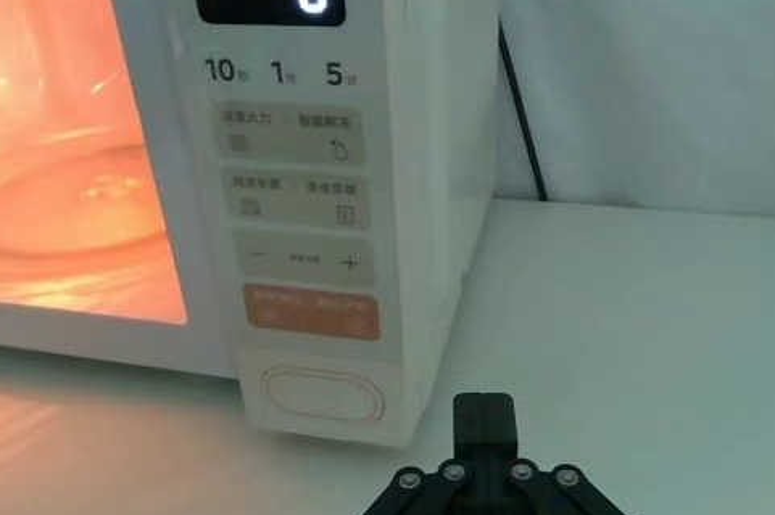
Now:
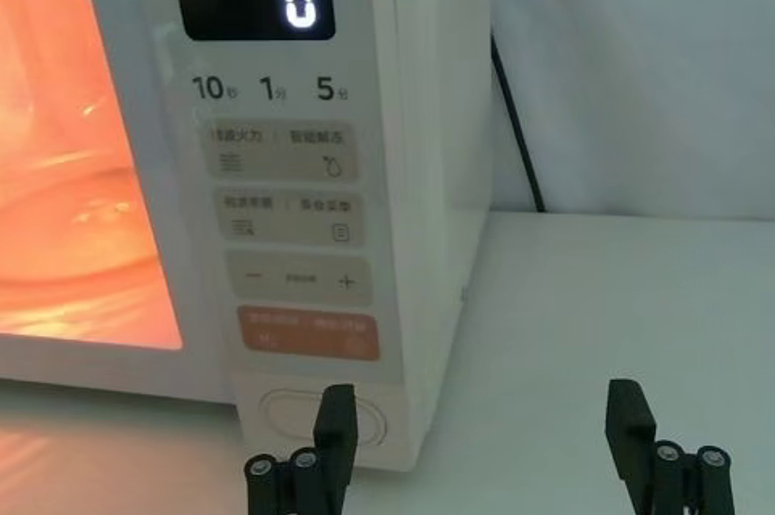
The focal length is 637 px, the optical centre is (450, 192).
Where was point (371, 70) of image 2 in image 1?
[379, 56]
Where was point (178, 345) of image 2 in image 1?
[183, 319]
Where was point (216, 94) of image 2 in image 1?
[227, 76]
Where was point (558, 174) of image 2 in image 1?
[561, 164]
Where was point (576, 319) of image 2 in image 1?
[573, 307]
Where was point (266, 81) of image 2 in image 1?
[277, 65]
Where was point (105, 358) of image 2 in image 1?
[112, 330]
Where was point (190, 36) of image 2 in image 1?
[204, 18]
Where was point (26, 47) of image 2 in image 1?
[38, 22]
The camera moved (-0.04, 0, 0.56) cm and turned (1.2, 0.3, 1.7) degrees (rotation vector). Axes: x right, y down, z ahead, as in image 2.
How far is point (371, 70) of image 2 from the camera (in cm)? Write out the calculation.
Match in image 1: (379, 56)
Lens distortion: small
Corrected for the turn = (379, 56) rotated by (-1.2, -0.3, -1.7) degrees = (372, 72)
Parallax in y = 72 - 70 = 2 px, too small to triangulate
Depth ≈ 20.6 cm
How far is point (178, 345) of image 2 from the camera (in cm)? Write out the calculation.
Match in image 1: (183, 319)
Lens distortion: small
Corrected for the turn = (183, 319) rotated by (-1.2, -0.3, -1.7) degrees = (182, 341)
Parallax in x = 182 - 178 = 4 px, too small to triangulate
Depth ≈ 29.1 cm
